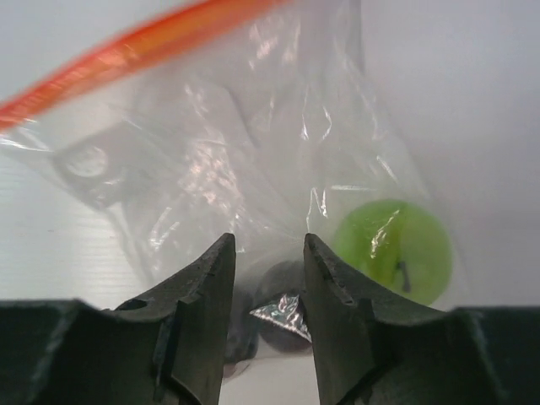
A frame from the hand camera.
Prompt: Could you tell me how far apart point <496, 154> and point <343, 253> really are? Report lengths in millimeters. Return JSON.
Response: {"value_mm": 164}

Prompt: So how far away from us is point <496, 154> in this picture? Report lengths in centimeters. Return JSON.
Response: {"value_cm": 27.0}

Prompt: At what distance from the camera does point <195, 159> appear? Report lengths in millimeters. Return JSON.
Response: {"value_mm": 257}

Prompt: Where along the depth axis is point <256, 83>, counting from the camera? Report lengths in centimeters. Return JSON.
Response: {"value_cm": 25.7}

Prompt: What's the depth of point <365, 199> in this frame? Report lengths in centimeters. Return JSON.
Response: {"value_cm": 26.6}

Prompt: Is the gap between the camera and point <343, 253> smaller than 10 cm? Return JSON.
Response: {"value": false}

